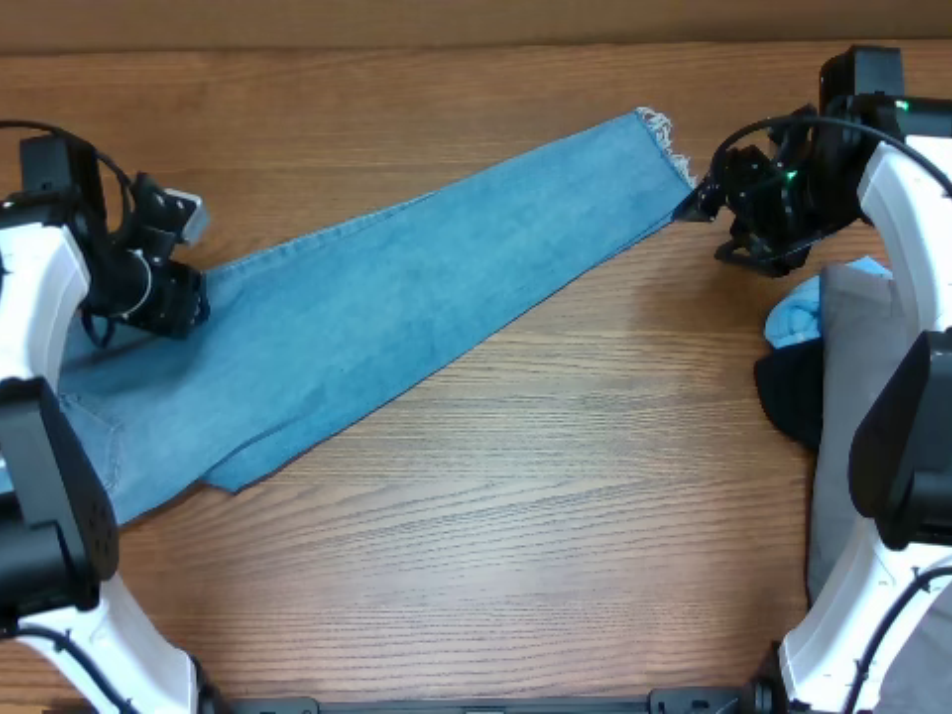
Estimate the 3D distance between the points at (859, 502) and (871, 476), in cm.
2.2
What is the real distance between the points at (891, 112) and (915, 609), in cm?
33.6
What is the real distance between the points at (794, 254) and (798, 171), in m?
0.08
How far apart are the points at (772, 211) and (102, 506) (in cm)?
57.4
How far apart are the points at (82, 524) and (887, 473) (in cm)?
45.2
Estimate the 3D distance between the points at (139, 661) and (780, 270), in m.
0.62
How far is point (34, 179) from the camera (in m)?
0.70
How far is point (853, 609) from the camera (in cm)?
59.9
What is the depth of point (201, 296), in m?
0.86
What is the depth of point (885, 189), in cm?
60.6
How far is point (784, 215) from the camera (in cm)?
75.8
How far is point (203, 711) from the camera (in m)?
0.69
